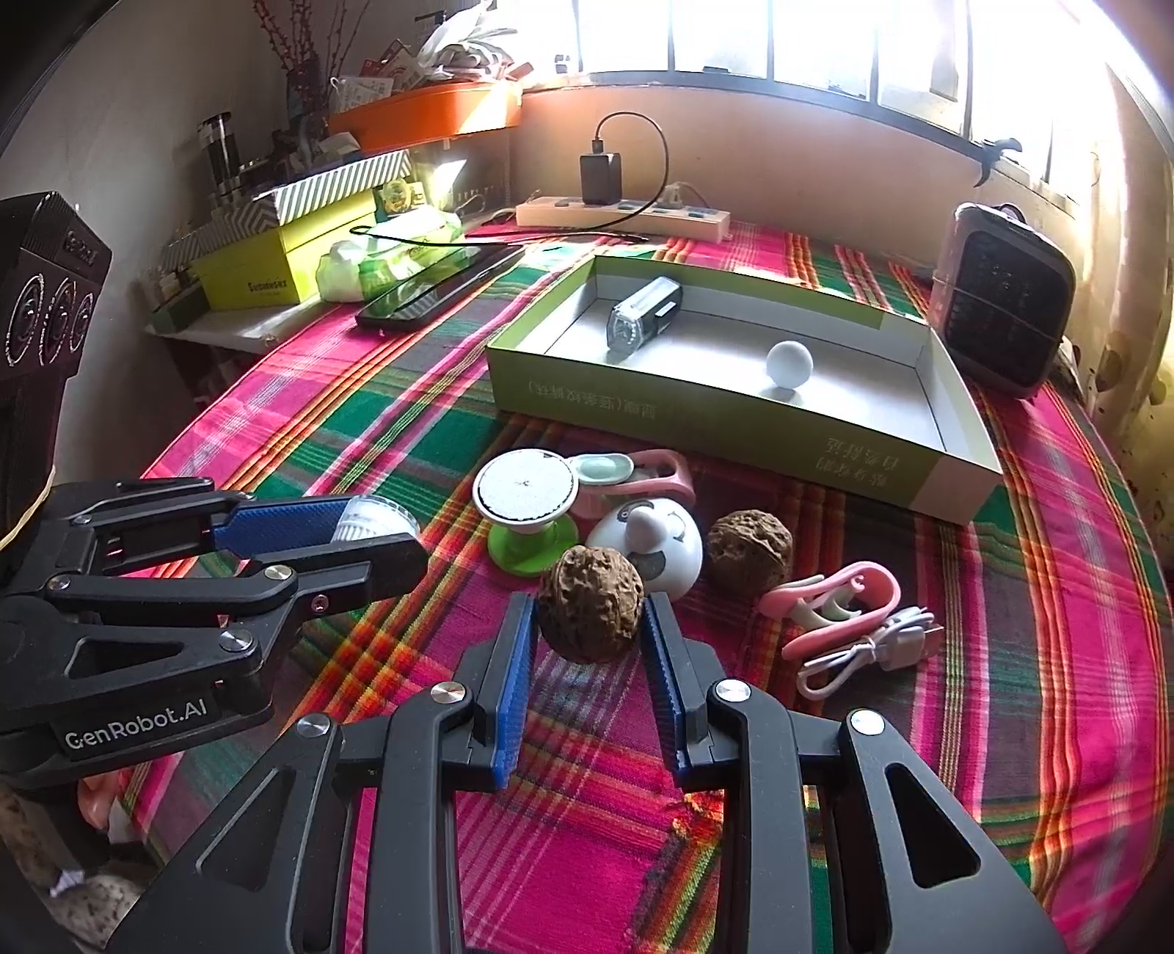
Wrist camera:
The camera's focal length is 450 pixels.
How wide does the hand have to open to take the walnut @ 588,604? Answer in centimetres. Roughly is fine. 3 cm
From the camera, how far is the pink clip @ 866,581? Answer in centimetres. Roughly is fine. 13 cm
Of the two, the white rounded toy @ 658,534 and the green-sided cardboard tray @ 723,405, which one is farther back? The green-sided cardboard tray
Can you measure the green-sided cardboard tray @ 723,405 to the walnut @ 588,604? Answer in centimetres. Roughly is fine. 10 cm
